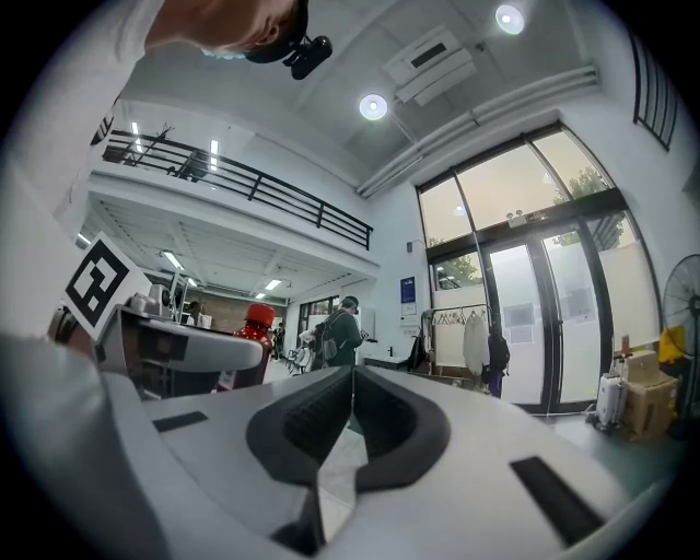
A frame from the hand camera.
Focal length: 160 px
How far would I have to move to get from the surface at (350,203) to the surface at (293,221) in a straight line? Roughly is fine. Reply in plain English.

The straight-line distance between the surface at (350,203) and the surface at (293,221) is 1.9 metres.

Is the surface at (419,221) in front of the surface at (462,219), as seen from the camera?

no

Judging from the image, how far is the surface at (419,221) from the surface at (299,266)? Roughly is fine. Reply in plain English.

A string stretched from the surface at (419,221) to the surface at (299,266) would measure 2.9 metres.

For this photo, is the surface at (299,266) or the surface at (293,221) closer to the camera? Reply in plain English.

Weighing the surface at (299,266) against the surface at (293,221) for camera distance, the nearer is the surface at (293,221).

